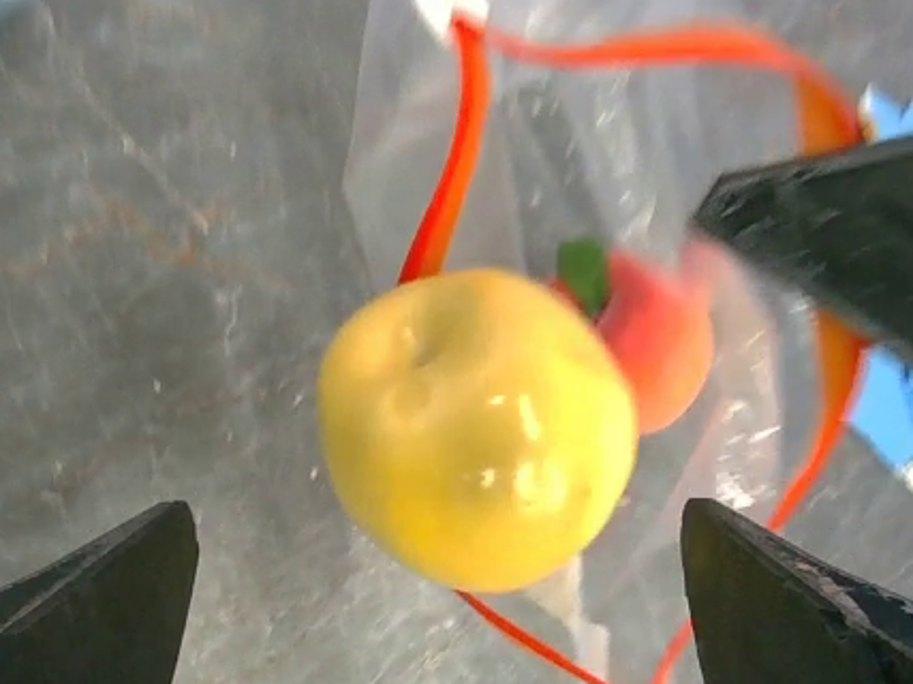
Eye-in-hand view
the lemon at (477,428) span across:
7 cm
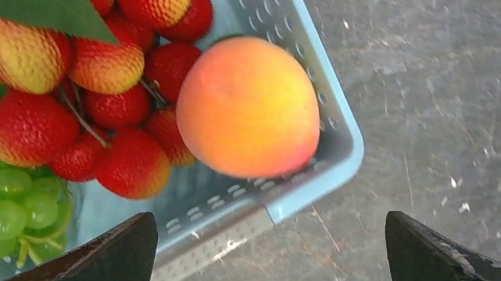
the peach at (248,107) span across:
7 cm
